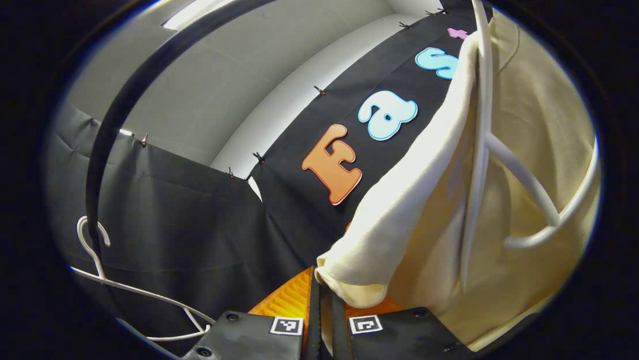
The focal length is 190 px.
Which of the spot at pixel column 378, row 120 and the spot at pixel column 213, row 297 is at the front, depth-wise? the spot at pixel column 213, row 297
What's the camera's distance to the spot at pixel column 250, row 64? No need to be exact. about 130 cm
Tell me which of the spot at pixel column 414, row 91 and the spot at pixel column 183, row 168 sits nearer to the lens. the spot at pixel column 414, row 91
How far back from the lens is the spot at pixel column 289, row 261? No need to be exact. about 69 cm
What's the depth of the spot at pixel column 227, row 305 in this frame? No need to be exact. about 37 cm
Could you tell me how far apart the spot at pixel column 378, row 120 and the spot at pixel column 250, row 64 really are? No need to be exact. about 143 cm
